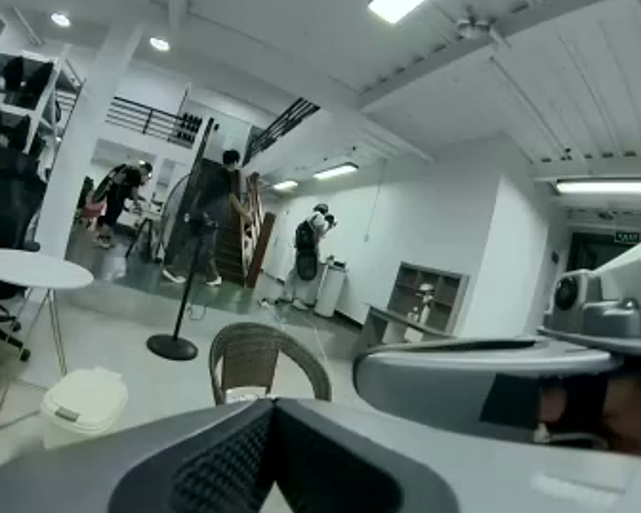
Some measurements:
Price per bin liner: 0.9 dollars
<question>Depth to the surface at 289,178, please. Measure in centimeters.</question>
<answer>The camera is 594 cm from the surface at 289,178.</answer>
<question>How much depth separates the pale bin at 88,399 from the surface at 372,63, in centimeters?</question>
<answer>Looks like 177 cm.</answer>
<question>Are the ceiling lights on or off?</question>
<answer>They are on.</answer>
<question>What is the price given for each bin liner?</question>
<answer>Each bin liner costs 0.9 dollars.</answer>
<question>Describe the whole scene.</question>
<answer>This is a tilted, wide-angle view of a bright indoor space with white walls, a staircase and a railed upper level. Three people are in the background, and a woven chair, a round white table and a pale bin are nearer the camera. Parts of grey equipment fill the bottom and right of the view.</answer>
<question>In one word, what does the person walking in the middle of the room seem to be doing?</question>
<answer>Walking</answer>
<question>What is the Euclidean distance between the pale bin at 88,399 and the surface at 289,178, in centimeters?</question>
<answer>Somewhere around 570 cm.</answer>
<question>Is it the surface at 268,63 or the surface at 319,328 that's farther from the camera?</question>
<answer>The surface at 319,328 is the farther one.</answer>
